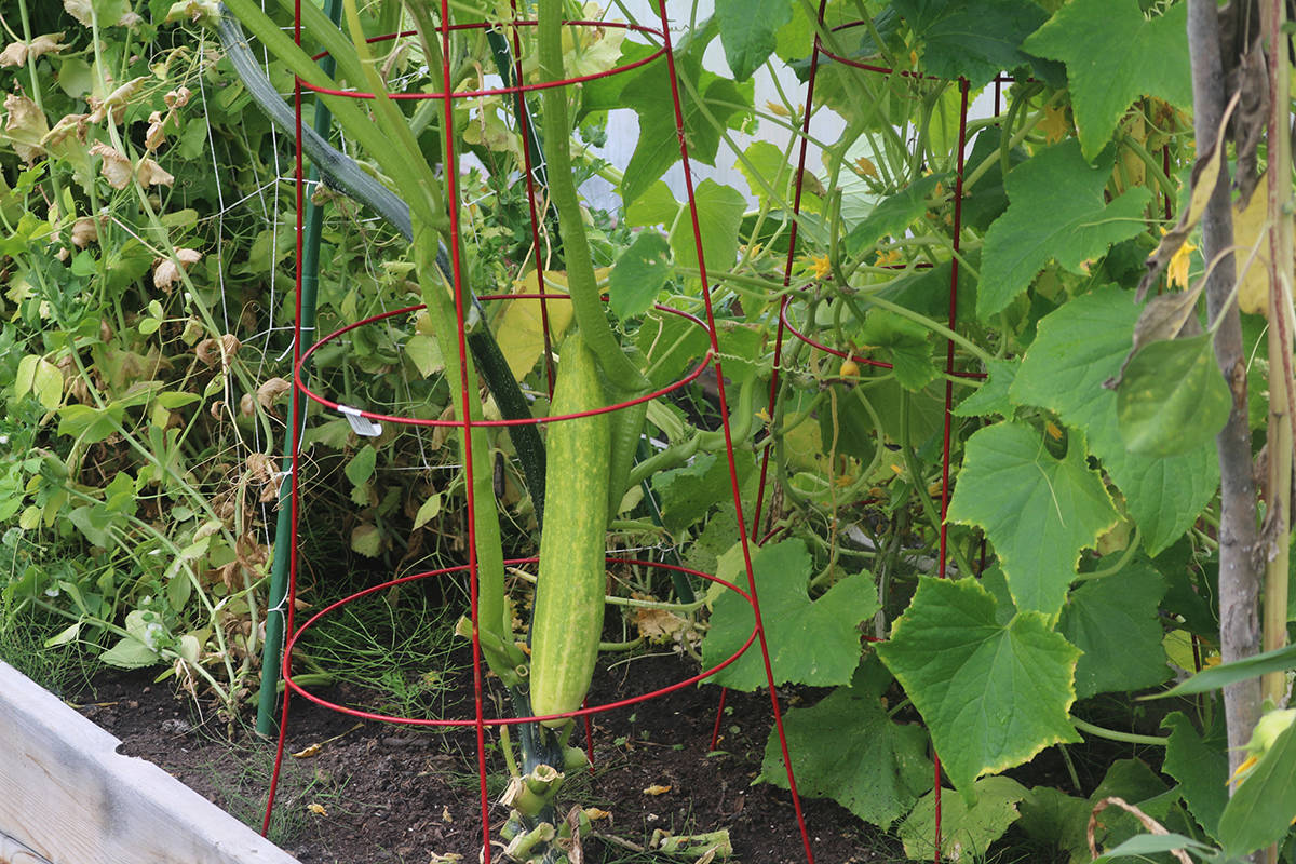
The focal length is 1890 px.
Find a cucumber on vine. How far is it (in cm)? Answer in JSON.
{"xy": [572, 538], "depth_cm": 153.1}
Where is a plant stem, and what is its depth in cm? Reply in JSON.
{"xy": [1117, 733], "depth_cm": 154.6}
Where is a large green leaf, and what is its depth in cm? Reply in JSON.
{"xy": [1093, 410], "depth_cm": 129.8}
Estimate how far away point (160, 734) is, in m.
1.95
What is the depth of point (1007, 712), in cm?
141.6
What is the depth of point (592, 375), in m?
1.56
